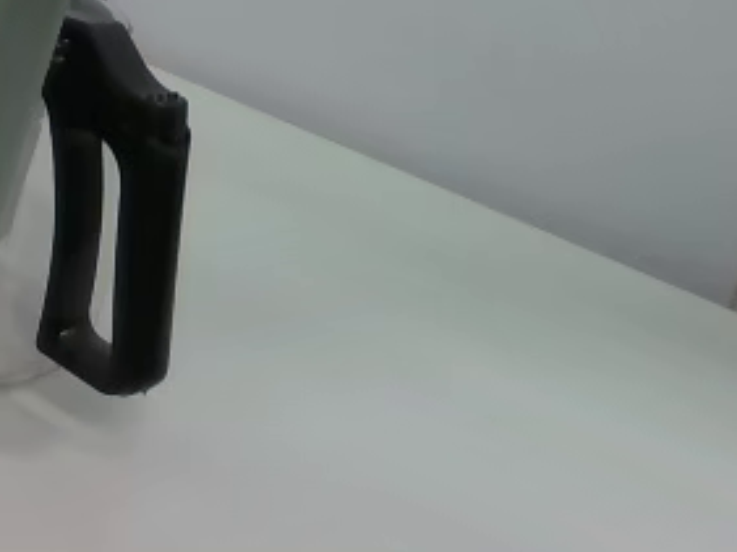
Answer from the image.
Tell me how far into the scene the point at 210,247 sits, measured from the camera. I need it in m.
approximately 0.677 m
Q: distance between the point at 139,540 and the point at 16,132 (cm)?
approximately 19.2 cm
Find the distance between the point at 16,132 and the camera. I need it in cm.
approximately 28.9 cm
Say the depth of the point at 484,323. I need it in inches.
approximately 27.4 in
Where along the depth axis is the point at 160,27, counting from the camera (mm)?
approximately 906 mm
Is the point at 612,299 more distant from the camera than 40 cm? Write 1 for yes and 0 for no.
1
